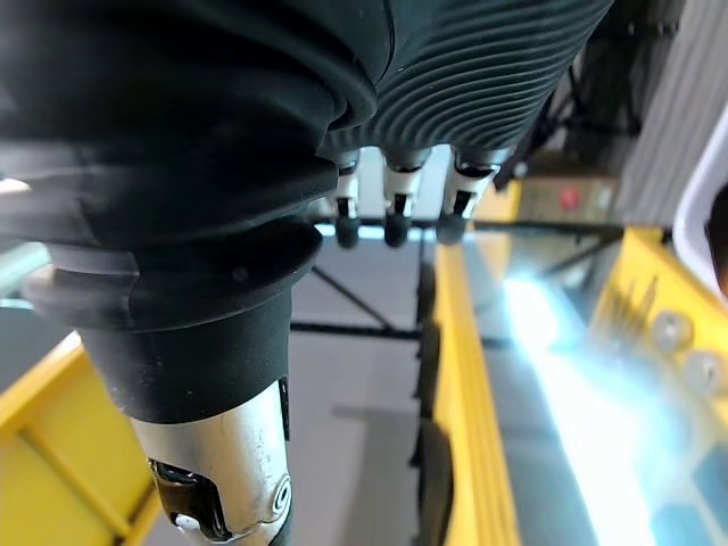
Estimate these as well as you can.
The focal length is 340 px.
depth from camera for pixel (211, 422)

The camera is 2.6 in from pixel (211, 422).

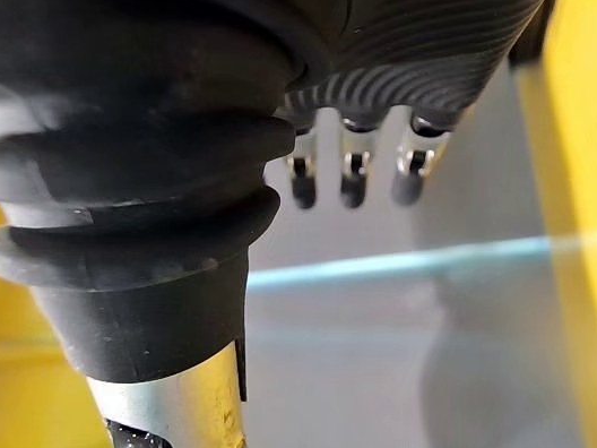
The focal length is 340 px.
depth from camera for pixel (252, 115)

The camera is 2.5 in from pixel (252, 115).

